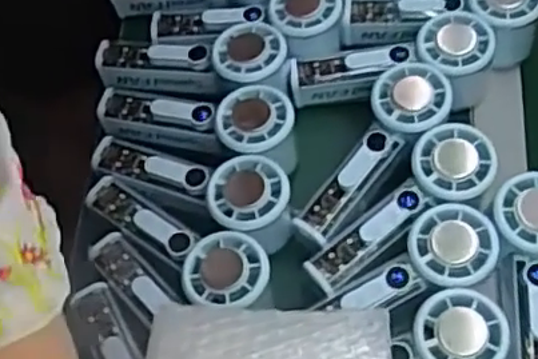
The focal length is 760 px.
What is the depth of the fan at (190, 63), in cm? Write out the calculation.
Endpoints: (99, 75), (287, 52)
True size ~ 14.9 cm
Size in pixels = sqrt((287 - 99)**2 + (75 - 52)**2) = 189 px
Depth = focal length * true size / size in pixels = 760 * 14.9 / 189 = 59.9 cm
